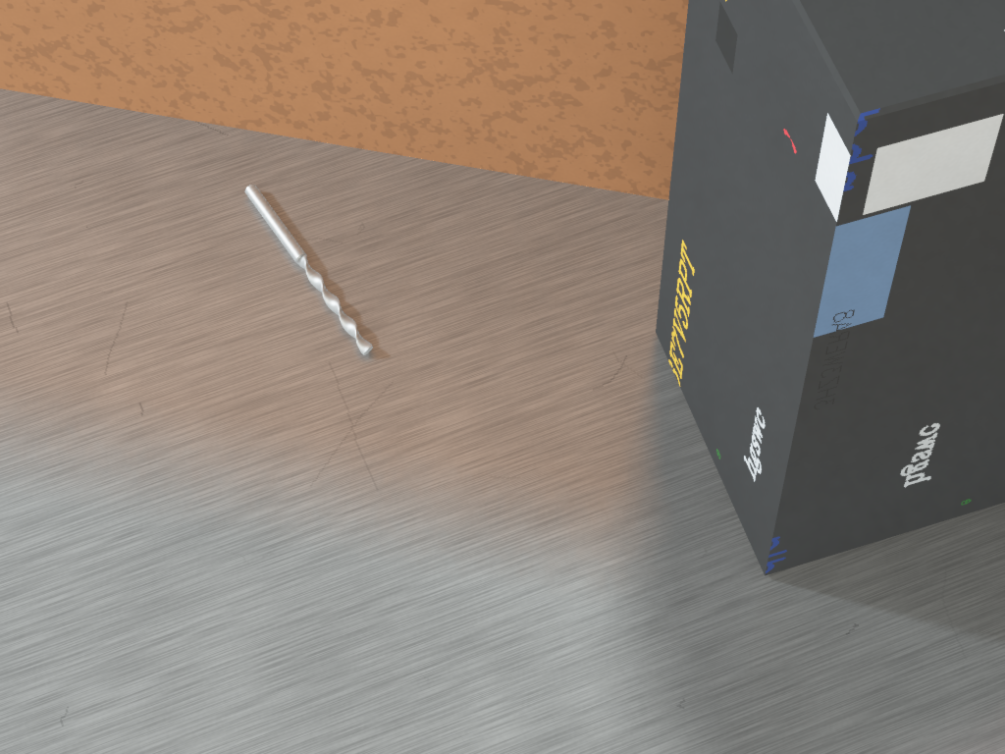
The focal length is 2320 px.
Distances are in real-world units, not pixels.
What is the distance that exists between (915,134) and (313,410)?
184 mm

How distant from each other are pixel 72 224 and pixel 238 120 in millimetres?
47

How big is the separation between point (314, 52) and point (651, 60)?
7.8cm

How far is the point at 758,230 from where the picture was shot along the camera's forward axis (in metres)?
0.43

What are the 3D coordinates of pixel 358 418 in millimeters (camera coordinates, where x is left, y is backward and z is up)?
(32, -510, -9)

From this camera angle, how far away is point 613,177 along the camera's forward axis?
54.0 cm

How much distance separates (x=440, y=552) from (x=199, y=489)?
5.4 centimetres

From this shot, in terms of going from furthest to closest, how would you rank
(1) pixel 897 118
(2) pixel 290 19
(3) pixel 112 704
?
(2) pixel 290 19 → (3) pixel 112 704 → (1) pixel 897 118

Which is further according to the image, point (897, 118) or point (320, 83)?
point (320, 83)

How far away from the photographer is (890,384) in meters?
0.44

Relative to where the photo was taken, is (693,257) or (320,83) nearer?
(693,257)

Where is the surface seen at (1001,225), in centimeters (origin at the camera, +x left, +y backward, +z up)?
(-8.6, -40.1, 2.6)

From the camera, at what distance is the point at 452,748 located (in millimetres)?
468

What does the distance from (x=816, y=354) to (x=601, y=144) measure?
5.05 inches

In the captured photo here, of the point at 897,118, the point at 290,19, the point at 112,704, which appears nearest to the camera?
the point at 897,118

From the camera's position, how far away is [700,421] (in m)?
0.51

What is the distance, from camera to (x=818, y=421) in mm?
439

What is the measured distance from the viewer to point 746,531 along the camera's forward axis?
49.3 centimetres

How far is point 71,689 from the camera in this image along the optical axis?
47.5 cm

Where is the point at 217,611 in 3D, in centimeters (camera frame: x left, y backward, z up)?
(6.0, -48.5, -4.9)

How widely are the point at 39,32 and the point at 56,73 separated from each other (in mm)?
14

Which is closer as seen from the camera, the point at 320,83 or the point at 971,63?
the point at 971,63

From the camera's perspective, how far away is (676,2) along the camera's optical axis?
48.6cm
